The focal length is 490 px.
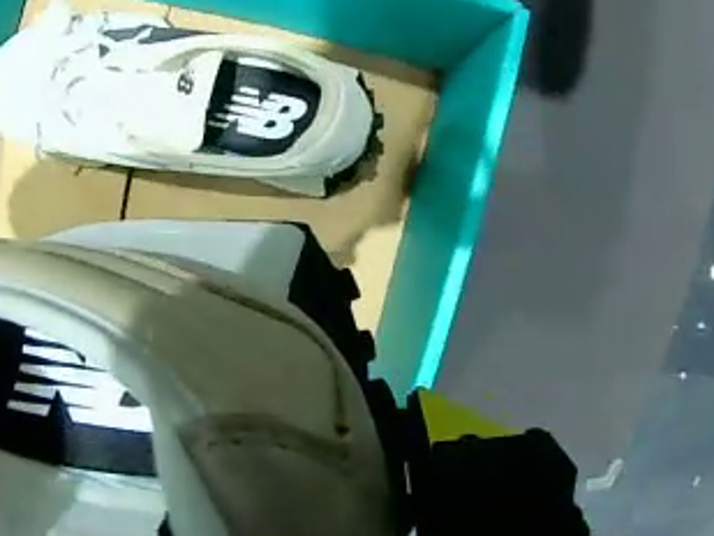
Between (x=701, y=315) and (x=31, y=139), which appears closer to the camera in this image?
(x=31, y=139)

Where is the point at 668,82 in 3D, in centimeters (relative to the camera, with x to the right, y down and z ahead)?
(27.2, -15.7, 34.1)

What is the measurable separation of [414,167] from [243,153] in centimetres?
12.4

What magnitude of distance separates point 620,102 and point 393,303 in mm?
248

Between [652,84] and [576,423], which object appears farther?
[576,423]

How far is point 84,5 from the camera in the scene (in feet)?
0.979

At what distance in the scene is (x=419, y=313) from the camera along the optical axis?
264mm

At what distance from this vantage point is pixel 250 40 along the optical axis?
9.30 inches

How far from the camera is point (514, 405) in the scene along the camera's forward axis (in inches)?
16.02

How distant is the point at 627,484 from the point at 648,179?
1341mm

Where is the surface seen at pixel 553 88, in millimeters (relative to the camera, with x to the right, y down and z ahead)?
(152, -137, 341)

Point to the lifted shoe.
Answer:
(21, 423)

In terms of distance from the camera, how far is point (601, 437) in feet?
1.398

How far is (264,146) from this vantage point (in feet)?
0.947

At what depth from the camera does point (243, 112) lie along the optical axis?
287 mm

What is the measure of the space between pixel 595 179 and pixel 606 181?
1.2cm

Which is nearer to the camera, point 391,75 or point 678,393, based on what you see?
point 391,75

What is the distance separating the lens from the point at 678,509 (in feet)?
4.390
